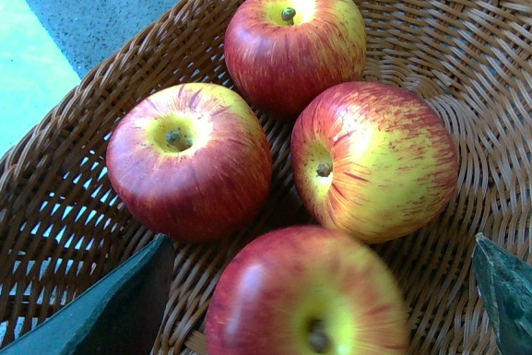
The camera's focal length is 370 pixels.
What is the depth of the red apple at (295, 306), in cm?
12.1
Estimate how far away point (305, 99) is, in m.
0.183
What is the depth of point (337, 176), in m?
0.148
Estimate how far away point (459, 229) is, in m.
0.204
